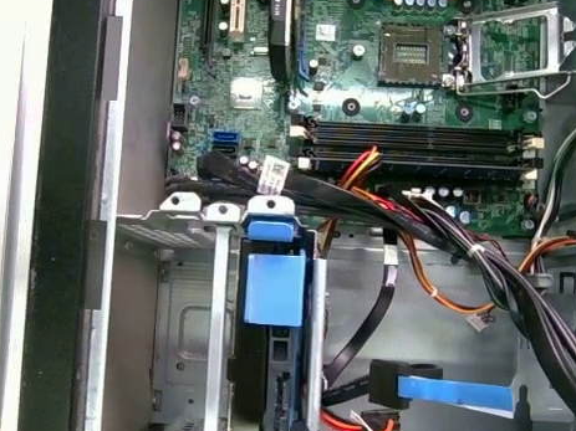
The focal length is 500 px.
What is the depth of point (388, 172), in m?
0.308
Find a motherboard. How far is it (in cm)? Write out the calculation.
Position in the image: (321, 70)
Edge pixels: (174, 89), (539, 99)
Apparent span = √((539 - 174)² + (99 - 89)²) = 365 px
Physical span ≈ 24.3 cm
Depth = focal length · physical span / apparent span = 500 · 24.3 / 365 = 33.3 cm
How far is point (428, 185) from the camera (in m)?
0.315
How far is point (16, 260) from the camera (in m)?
0.348
